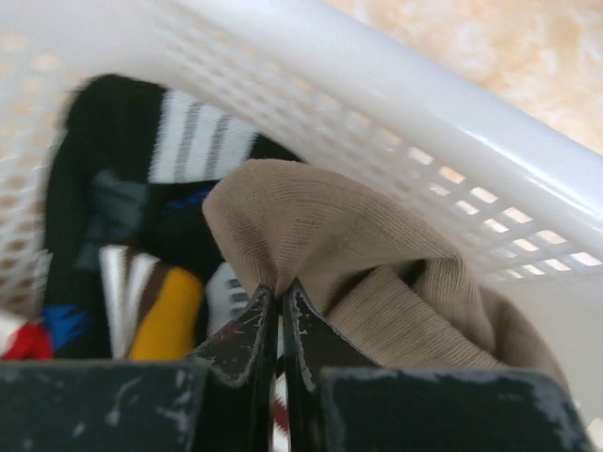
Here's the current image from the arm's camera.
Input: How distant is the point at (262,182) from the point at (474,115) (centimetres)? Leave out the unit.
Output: 6.5
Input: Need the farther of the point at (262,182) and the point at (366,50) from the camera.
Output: point at (262,182)
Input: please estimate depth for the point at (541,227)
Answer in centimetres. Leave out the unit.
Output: 10.9
